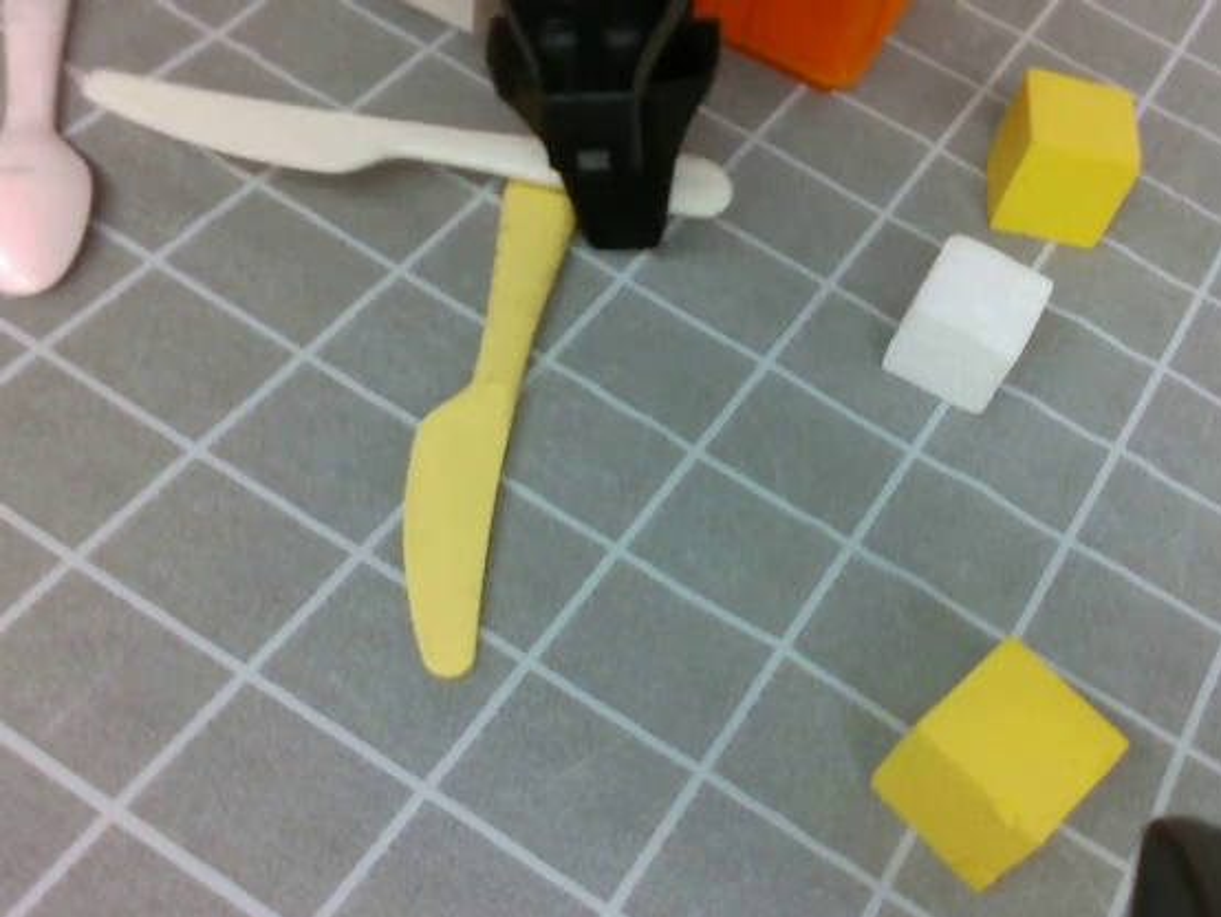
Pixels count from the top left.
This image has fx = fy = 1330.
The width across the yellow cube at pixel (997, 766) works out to 47 mm.
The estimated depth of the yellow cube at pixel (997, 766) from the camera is 280 mm.
